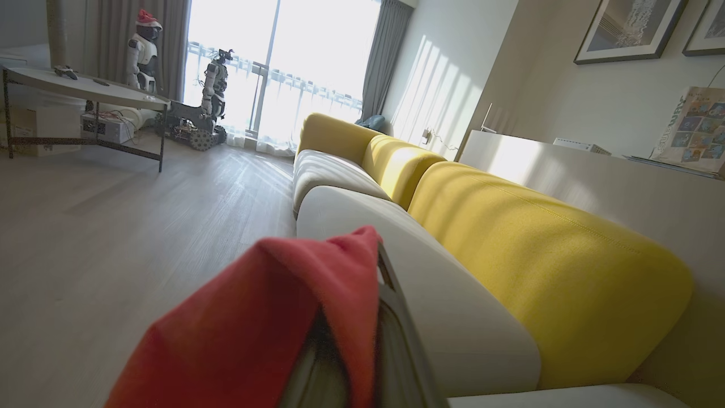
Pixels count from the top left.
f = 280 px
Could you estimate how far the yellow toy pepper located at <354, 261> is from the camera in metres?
I don't see a yellow toy pepper.

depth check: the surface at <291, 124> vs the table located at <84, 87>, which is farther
the surface at <291, 124>

